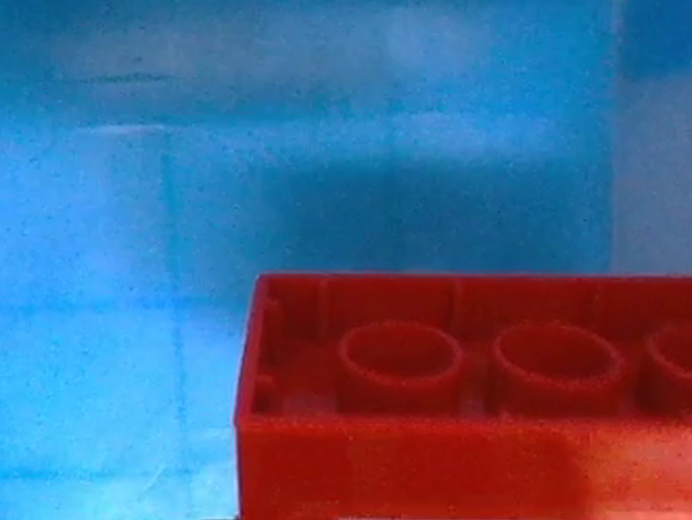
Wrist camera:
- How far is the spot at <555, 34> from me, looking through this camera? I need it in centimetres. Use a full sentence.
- In camera coordinates, the spot at <555, 34> has a depth of 15.2 cm.
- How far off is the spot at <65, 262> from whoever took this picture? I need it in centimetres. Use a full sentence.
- From where the picture was taken, the spot at <65, 262> is about 15.1 cm away.
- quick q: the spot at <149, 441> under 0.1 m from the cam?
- No
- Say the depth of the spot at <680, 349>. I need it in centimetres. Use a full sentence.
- The camera sees the spot at <680, 349> at a depth of 8.5 cm.
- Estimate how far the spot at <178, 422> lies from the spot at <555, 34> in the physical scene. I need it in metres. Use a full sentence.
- Measured point to point, the spot at <555, 34> and the spot at <178, 422> are 0.102 m apart.
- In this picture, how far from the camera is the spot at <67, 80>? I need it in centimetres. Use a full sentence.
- The spot at <67, 80> appears at a camera distance of 14.6 cm.
